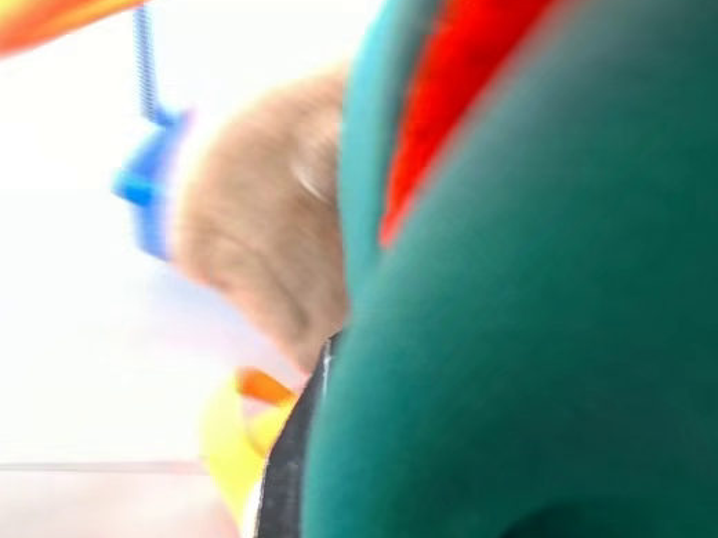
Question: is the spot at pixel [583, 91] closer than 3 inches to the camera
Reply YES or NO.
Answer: YES

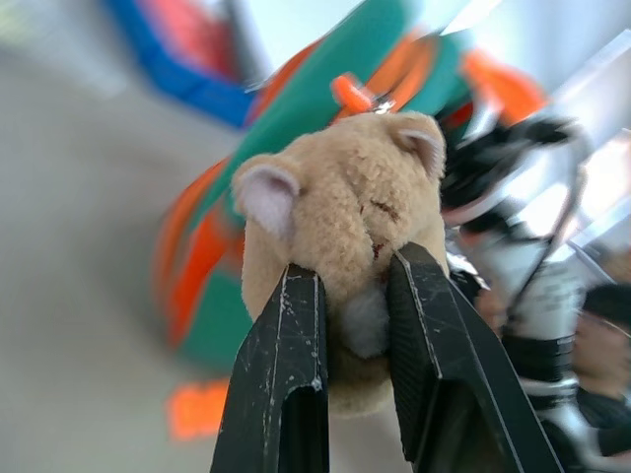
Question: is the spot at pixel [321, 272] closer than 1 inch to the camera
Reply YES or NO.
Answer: NO

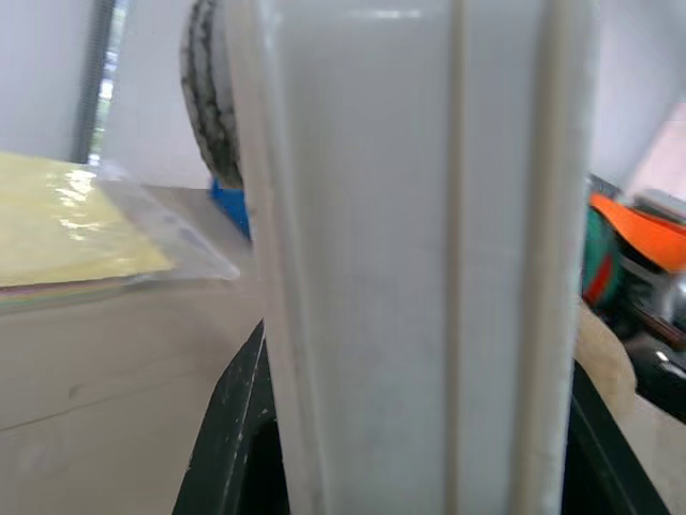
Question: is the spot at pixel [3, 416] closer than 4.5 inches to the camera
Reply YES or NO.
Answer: NO

